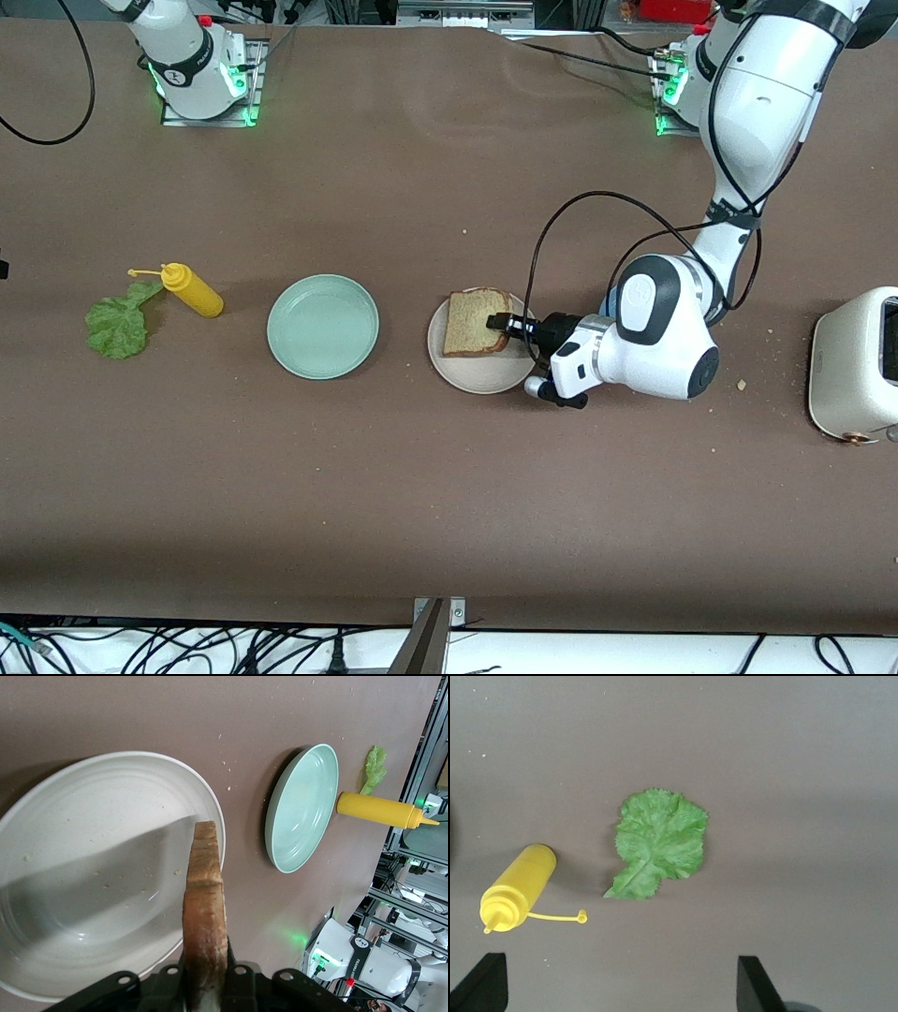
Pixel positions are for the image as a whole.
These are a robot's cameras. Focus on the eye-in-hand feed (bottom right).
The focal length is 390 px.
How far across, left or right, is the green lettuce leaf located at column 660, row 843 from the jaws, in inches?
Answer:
Roughly 1.0 in right.
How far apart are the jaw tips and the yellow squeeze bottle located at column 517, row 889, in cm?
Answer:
About 25.9 cm.
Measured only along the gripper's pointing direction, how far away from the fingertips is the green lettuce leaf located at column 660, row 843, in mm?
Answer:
Approximately 335 mm.
